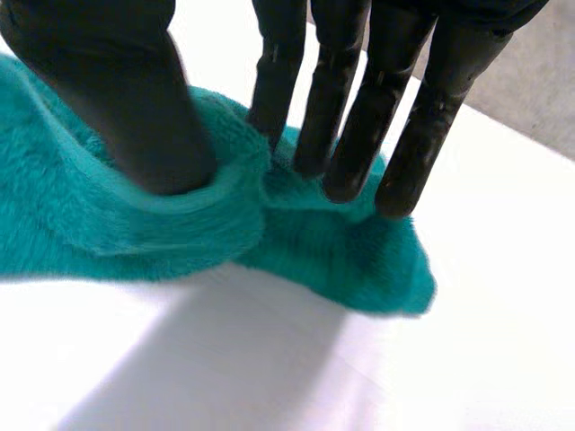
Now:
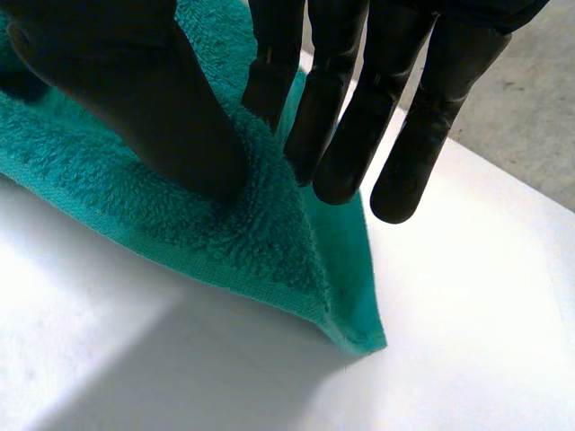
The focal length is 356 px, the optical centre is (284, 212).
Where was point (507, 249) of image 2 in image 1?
out of view
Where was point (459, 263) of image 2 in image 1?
[560, 280]
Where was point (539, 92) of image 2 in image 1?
out of view
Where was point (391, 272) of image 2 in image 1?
[497, 296]
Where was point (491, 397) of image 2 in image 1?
out of view
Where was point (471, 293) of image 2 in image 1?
out of view
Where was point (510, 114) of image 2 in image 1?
out of view
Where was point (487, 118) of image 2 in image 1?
[565, 112]
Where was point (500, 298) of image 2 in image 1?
out of view
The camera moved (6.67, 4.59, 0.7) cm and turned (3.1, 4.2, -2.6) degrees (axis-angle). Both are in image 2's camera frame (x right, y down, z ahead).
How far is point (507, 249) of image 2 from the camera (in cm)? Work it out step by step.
Match in image 1: out of view, so can't triangulate
Depth by eye ≈ 39.7 cm
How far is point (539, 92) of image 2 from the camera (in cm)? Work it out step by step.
Match in image 1: out of view, so can't triangulate
Depth by eye ≈ 50.9 cm
